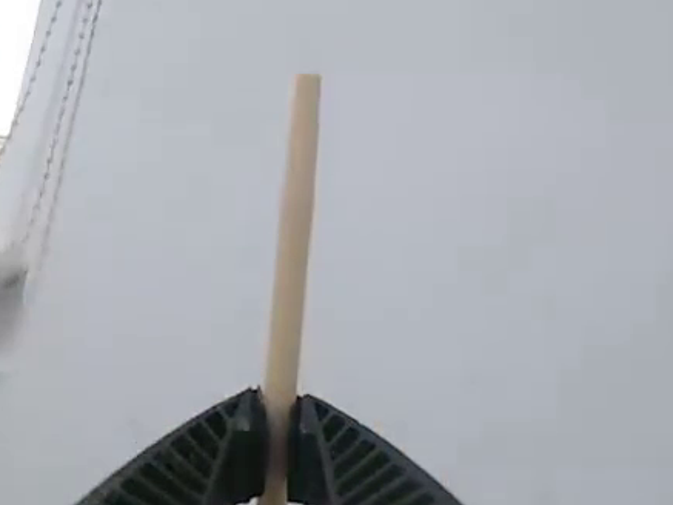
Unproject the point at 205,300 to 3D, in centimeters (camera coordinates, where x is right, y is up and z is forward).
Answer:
(-8.0, -3.0, 42.3)

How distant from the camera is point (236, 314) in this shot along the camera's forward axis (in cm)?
41.7

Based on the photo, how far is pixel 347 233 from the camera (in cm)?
39.5

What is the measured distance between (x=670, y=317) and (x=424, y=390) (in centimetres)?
12.9

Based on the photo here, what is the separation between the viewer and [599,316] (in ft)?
1.159

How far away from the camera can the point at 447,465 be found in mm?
375

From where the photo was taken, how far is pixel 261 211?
41.3cm

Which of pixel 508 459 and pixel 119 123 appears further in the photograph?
pixel 119 123

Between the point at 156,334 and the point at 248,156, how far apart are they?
0.126m

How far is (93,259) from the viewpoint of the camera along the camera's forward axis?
0.448m

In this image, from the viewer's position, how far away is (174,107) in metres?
0.434

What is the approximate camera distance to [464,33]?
0.381m

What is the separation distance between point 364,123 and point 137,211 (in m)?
0.155

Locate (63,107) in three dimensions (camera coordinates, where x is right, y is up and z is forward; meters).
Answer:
(-0.178, 0.095, 0.456)

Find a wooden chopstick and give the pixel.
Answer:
(296, 211)

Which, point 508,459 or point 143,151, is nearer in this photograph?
point 508,459

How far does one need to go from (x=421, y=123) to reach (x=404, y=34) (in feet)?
0.169
